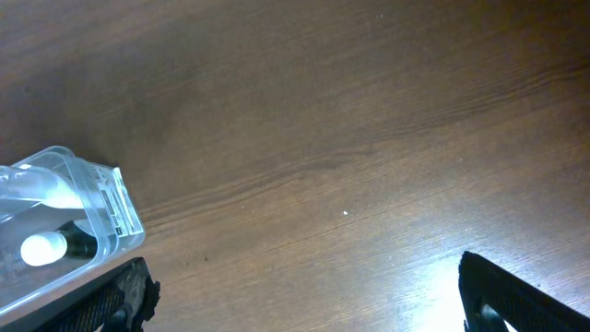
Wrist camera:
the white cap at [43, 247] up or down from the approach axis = down
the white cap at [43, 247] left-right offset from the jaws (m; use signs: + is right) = -0.24
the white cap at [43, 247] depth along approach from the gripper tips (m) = 0.15
